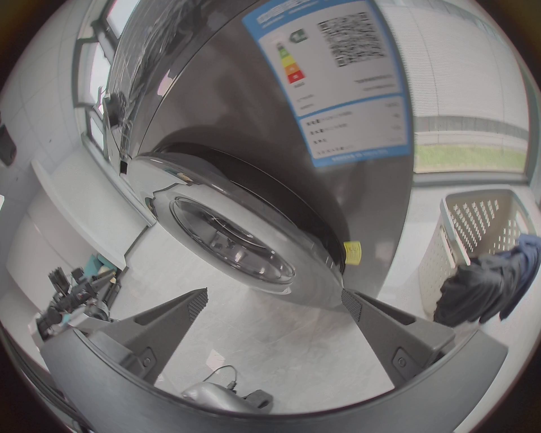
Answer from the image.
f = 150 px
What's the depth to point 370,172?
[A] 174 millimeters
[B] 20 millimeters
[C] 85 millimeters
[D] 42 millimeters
[C]
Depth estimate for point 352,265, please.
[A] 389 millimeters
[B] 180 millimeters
[B]
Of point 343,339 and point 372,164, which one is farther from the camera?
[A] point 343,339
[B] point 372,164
[A]
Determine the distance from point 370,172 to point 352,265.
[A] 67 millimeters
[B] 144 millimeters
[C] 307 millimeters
[B]
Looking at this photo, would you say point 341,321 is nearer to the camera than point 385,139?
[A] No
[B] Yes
[A]
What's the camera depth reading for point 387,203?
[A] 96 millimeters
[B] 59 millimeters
[A]
